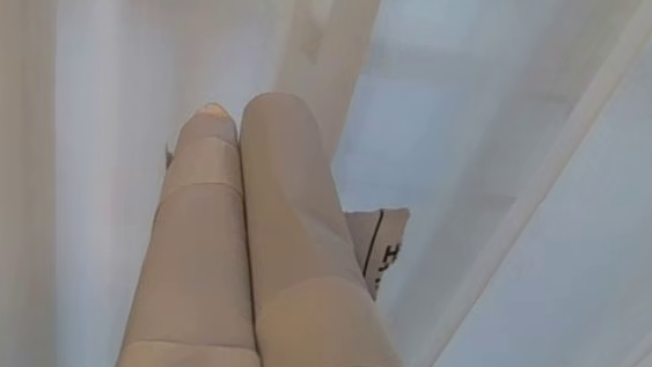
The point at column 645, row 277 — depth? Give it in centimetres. 67 cm
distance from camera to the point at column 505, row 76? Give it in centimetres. 52 cm
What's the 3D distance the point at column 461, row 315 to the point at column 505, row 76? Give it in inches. 9 in
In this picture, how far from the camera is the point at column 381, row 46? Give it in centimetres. 50 cm
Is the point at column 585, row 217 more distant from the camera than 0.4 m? Yes
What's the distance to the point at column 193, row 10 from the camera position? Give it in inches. 19 in
